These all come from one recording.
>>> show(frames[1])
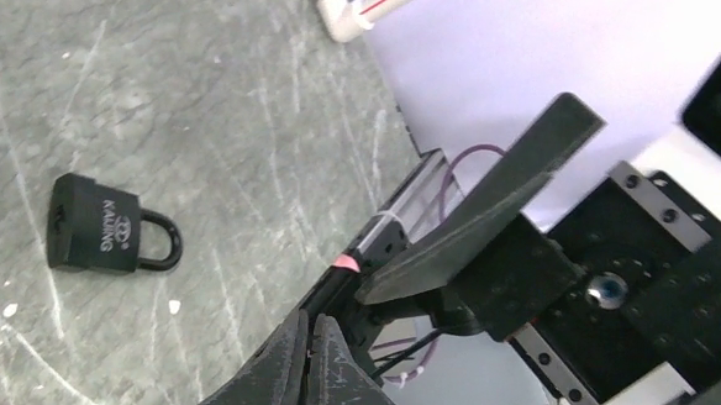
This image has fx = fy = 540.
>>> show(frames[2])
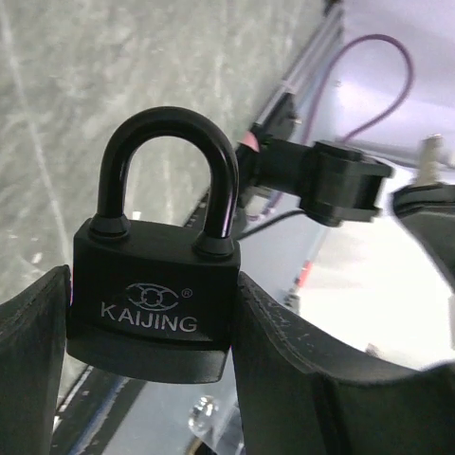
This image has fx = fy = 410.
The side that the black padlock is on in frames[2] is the left.
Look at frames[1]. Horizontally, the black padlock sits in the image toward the left.
